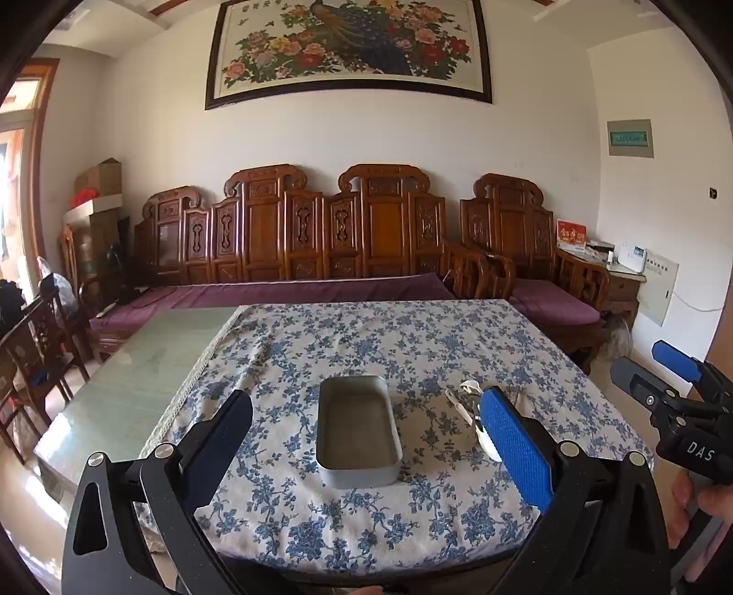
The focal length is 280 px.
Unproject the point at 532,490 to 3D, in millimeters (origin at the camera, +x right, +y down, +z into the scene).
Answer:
(52, 56, 64)

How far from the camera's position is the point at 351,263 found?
157.5 cm

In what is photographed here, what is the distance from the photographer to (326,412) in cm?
50.2

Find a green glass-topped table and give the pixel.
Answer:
(151, 361)

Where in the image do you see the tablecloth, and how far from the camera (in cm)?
(412,338), 75.0 cm

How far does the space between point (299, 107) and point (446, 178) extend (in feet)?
3.241

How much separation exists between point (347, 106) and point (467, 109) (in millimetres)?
737

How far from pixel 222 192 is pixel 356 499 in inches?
69.81

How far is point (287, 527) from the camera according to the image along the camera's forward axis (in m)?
0.288

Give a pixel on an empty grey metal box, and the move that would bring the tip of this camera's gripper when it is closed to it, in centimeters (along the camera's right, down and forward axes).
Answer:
(358, 430), offset (-1.2, 17.4, 33.2)

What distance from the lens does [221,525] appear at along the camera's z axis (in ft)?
0.888

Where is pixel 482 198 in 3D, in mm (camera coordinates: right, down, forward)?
(709, -687, 1516)

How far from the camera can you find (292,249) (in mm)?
1547

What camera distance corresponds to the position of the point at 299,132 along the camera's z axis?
1381 mm

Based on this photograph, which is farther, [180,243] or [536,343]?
[180,243]

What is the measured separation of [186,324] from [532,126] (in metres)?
2.225

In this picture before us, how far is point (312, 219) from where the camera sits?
59.95 inches

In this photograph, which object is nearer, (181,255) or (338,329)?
(338,329)

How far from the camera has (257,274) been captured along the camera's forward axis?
156.8cm

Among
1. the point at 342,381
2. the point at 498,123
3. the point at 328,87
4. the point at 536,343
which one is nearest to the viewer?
the point at 342,381
